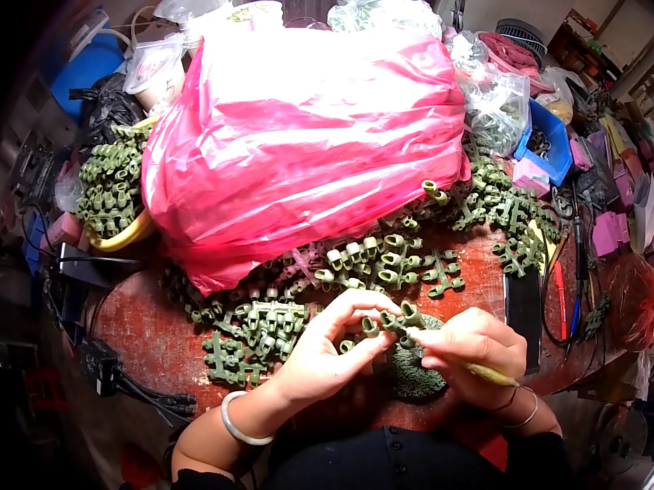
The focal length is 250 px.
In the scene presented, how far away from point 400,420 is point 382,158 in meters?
0.31

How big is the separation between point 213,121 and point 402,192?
0.635 ft

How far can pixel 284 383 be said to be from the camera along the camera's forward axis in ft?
0.65

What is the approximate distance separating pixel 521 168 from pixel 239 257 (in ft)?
1.52

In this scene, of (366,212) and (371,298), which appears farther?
(366,212)

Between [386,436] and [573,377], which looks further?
[573,377]

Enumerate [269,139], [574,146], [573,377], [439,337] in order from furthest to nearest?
[574,146]
[573,377]
[269,139]
[439,337]

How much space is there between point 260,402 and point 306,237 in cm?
16.9

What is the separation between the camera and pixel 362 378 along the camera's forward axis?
0.27 metres

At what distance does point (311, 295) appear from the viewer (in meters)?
0.30

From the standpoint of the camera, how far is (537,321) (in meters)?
0.27

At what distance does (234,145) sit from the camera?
0.625ft

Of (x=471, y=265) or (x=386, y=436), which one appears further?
(x=471, y=265)

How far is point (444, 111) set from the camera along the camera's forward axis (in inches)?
9.34

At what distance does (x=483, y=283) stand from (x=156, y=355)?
49.5cm

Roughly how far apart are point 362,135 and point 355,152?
0.067ft

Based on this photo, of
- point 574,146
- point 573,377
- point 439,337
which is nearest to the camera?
point 439,337

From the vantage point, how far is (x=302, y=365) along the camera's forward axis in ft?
0.65

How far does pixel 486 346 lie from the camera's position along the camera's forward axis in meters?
0.14

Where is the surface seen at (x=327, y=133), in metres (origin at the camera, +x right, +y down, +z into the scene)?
(-0.002, -0.101, 0.212)

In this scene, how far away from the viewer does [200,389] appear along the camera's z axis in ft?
0.90

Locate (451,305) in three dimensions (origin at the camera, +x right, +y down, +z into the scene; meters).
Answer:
(0.165, 0.080, 0.299)

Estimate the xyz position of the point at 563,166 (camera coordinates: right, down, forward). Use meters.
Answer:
(0.454, -0.167, 0.311)
